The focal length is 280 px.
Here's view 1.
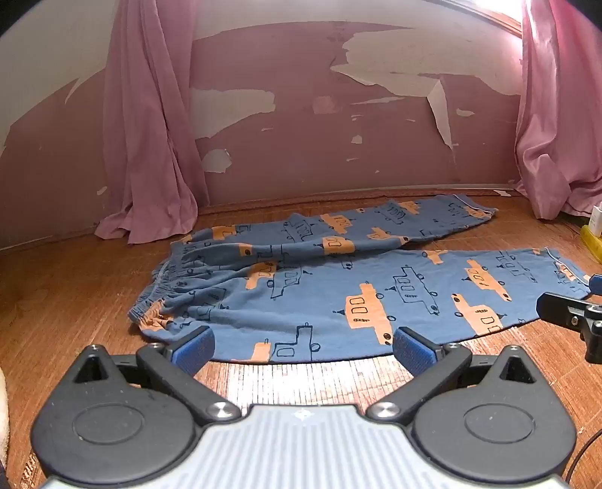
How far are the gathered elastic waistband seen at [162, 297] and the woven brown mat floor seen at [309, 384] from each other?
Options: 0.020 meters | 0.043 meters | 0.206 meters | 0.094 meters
0.206 meters
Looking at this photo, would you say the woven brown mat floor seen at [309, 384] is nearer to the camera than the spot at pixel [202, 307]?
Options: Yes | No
Yes
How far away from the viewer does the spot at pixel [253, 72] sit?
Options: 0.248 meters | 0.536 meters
0.536 meters
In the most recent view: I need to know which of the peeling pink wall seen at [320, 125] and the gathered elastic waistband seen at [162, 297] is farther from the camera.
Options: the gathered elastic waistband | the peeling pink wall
the peeling pink wall
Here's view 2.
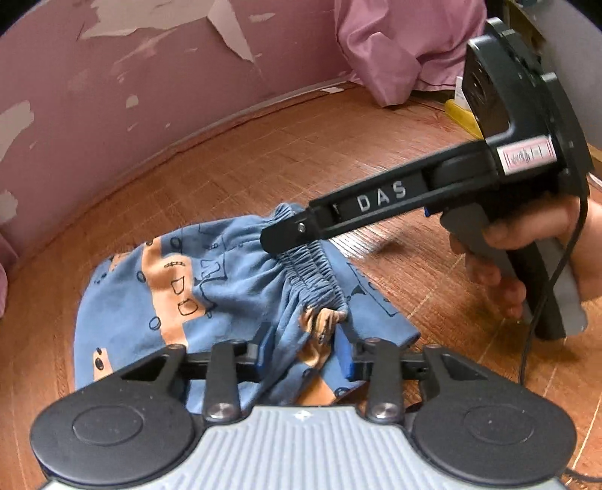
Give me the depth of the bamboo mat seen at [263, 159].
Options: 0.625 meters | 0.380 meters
0.380 meters
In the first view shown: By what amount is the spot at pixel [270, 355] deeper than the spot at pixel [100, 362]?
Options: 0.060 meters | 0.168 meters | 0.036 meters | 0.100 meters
0.168 meters
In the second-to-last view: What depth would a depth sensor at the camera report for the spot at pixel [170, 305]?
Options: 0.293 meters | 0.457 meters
0.293 meters
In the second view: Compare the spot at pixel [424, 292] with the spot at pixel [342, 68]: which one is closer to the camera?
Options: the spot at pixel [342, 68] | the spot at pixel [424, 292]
the spot at pixel [424, 292]
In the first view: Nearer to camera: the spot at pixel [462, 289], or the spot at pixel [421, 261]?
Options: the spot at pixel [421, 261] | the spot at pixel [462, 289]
the spot at pixel [462, 289]
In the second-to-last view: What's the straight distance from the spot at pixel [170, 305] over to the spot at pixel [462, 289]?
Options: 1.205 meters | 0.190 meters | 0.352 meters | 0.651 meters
0.352 meters
